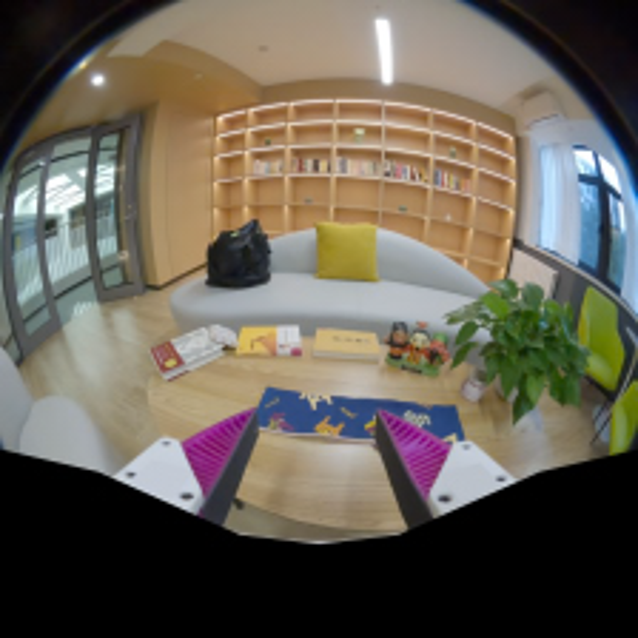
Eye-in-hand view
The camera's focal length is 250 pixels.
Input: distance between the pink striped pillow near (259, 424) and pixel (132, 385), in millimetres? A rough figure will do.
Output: not in this picture
Input: Locate the table with one point.
Output: (320, 365)
Input: What's the camera-distance offset of pixel (380, 149) beyond the books near (192, 351), in millimetres? A rough figure will do.
Output: 1562
